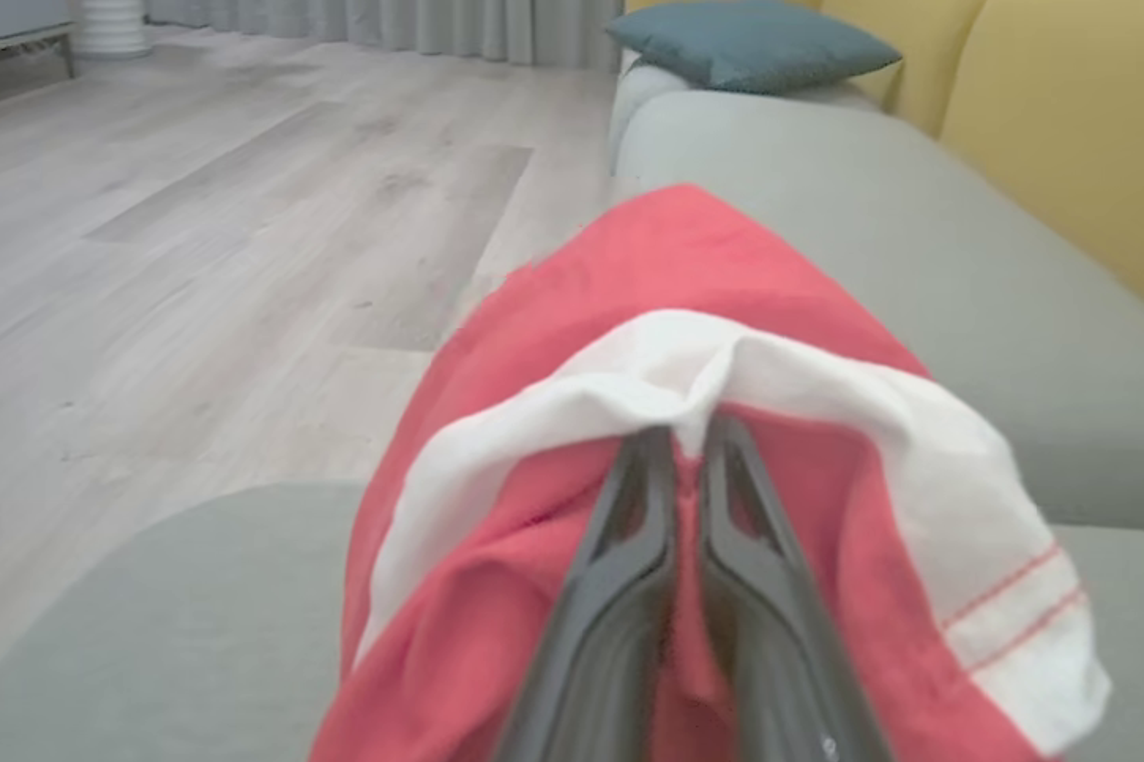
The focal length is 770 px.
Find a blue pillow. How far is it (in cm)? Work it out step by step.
Pixel: (736, 43)
Opposite edges: (624, 45), (887, 45)
Span in pixels = 887 − 624 = 263 px
Physical span ≈ 56.2 cm
Depth = focal length × physical span ÷ span in pixels = 770 × 56.2 ÷ 263 = 164.5 cm
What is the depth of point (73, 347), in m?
1.088
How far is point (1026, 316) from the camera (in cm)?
67.2
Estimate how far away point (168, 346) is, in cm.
112.5
